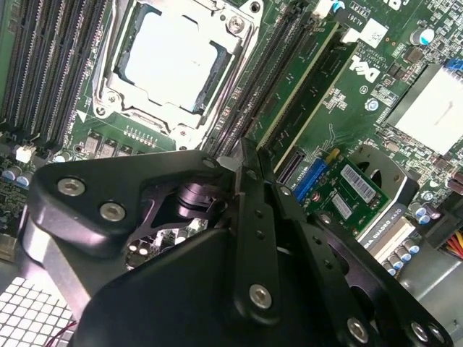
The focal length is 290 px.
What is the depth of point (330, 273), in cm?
8.3
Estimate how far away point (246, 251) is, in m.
0.08
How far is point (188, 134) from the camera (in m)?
0.18
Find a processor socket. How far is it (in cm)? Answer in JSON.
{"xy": [181, 53], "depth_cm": 15.8}
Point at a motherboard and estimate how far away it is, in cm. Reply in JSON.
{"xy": [325, 81], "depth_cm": 15.0}
